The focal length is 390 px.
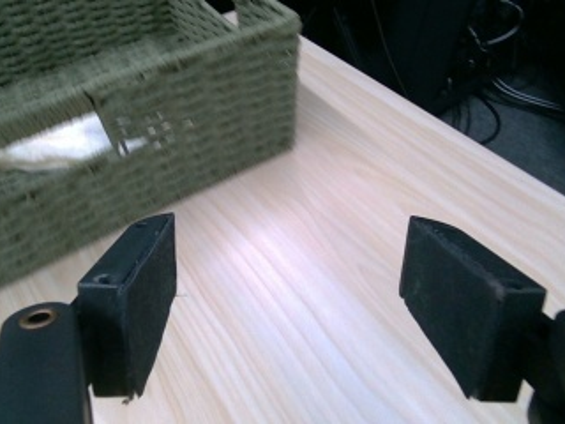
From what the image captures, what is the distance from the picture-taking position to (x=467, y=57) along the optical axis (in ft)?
4.557

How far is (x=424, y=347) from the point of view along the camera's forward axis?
0.250 meters

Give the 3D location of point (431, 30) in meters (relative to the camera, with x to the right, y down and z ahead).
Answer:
(0.461, -0.563, 1.227)

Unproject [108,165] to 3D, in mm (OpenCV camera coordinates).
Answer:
(-118, -32, 252)

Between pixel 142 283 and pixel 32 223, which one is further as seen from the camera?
pixel 32 223

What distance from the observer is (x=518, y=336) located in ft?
0.232

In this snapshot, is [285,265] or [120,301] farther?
[285,265]

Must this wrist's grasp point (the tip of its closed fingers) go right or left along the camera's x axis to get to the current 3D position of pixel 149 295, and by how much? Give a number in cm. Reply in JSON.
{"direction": "left", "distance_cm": 2.8}

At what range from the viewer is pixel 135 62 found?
43.5cm

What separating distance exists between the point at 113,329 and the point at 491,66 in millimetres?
1743

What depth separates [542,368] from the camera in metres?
0.067

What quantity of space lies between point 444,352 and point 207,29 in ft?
1.333

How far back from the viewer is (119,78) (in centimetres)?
21.9

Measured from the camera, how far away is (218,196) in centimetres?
31.9

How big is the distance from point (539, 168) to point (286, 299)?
1427mm

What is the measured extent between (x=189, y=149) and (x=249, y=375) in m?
0.164

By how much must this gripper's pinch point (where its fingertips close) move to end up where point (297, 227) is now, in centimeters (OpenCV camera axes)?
(1.1, 0.5, 19.0)

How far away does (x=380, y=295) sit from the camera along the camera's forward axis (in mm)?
270

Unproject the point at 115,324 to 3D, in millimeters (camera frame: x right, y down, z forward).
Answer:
(-30, 20, 67)

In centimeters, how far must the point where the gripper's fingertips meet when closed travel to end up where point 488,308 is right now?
5.6

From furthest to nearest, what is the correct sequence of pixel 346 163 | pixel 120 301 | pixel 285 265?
pixel 346 163 → pixel 285 265 → pixel 120 301

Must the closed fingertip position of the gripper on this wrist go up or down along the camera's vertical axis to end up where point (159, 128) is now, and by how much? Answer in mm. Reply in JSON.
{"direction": "up", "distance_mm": 64}

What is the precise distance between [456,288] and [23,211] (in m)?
0.254

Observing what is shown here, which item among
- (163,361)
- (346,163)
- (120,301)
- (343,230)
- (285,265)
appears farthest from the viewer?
(346,163)

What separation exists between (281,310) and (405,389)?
88mm

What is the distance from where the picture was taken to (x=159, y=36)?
470mm
